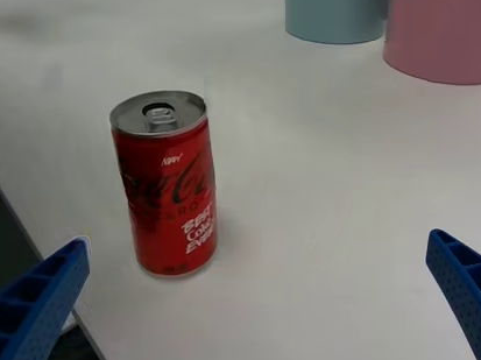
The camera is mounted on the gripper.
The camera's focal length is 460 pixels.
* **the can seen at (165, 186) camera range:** 24.1 centimetres
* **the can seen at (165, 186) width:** 5.0 centimetres
